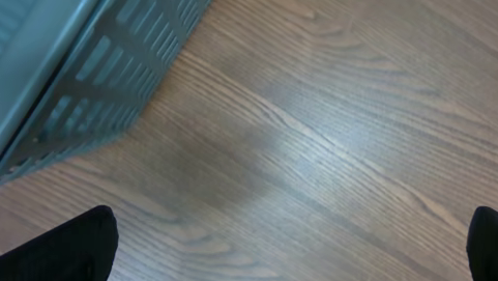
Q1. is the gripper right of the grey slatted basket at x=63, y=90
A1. Yep.

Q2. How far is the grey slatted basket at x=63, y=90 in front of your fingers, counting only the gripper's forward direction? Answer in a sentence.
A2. In the gripper's forward direction, the gap from the tips to the grey slatted basket at x=63, y=90 measures 7.4 centimeters.

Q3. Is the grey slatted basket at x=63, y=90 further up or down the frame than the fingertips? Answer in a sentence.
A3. In the frame, the grey slatted basket at x=63, y=90 appears further up.

